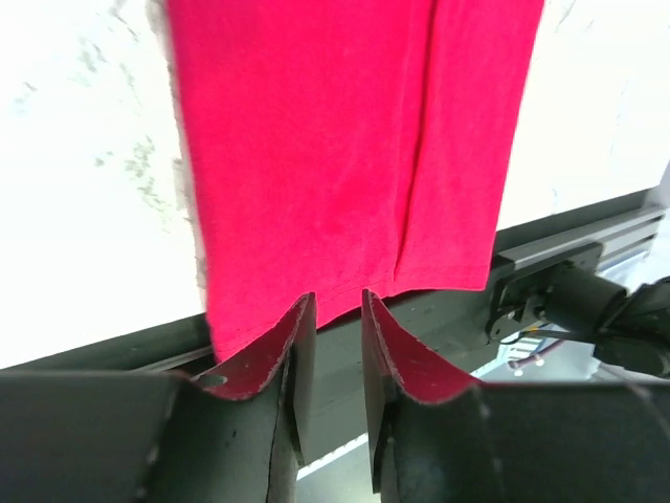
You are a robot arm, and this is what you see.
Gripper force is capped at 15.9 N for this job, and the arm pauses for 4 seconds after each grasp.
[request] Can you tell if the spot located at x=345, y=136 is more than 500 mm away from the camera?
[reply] no
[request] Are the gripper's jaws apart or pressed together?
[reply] Apart, with a gap between them.
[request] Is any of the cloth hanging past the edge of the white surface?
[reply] Yes, its near end is.
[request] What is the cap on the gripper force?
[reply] 15.9 N
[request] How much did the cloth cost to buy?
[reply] The photo can't tell us what the cloth cost.
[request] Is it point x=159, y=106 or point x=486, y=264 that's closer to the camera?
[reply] point x=159, y=106
